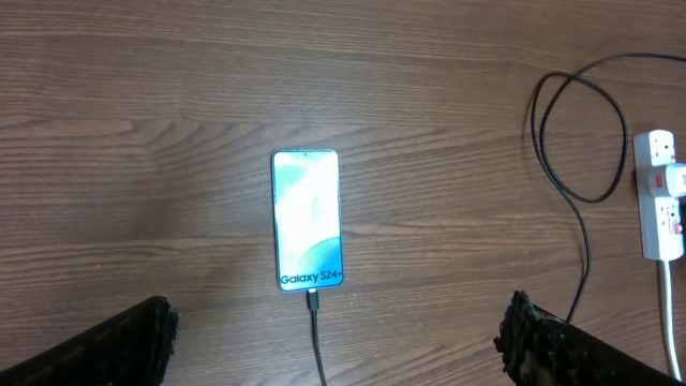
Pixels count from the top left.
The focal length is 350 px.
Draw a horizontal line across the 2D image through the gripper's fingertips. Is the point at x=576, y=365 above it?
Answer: no
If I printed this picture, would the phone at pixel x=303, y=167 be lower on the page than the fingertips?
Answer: no
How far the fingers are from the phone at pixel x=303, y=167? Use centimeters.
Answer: 31.3 cm
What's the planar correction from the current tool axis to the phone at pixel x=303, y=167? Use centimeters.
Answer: left 4.6 cm, then down 7.7 cm
